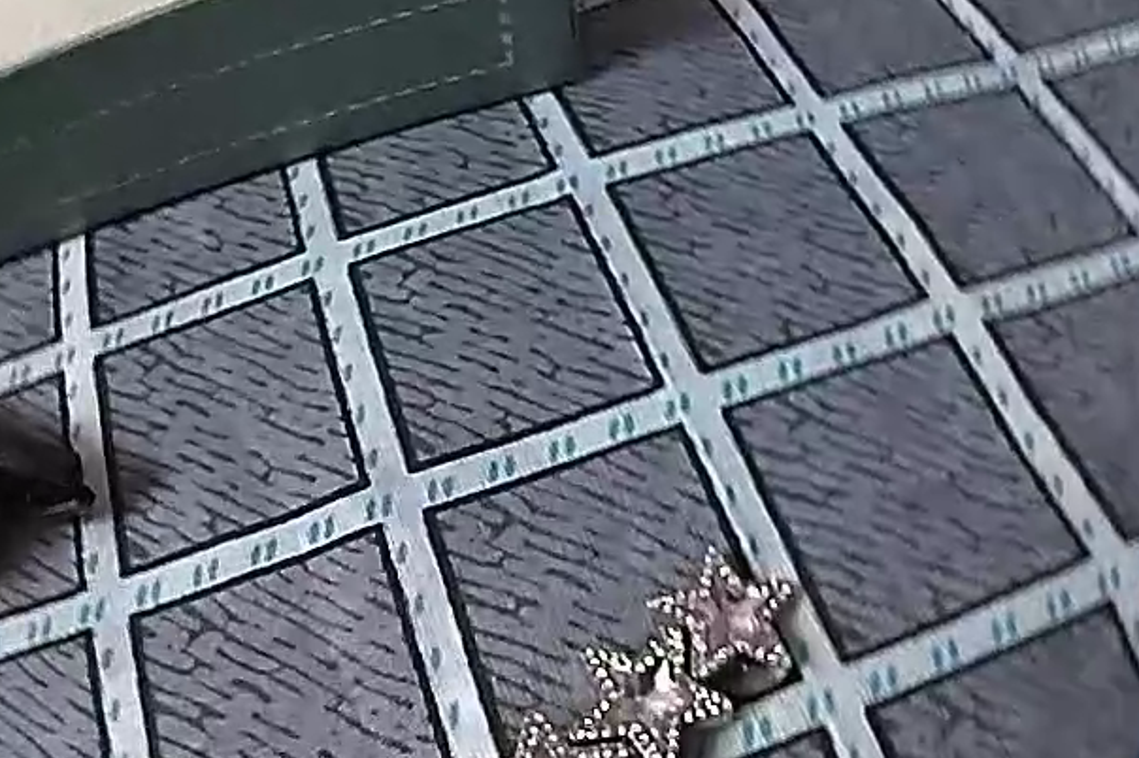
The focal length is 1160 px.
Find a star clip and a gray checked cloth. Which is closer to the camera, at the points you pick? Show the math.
Star clip: at (726, 619), depth ~ 12.9 cm
Gray checked cloth: at (1115, 176), depth ~ 16.6 cm
Comparison: 12.9 < 16.6
Closer to the camera: star clip
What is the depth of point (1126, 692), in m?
0.12
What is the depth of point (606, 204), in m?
0.17
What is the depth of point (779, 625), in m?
0.13
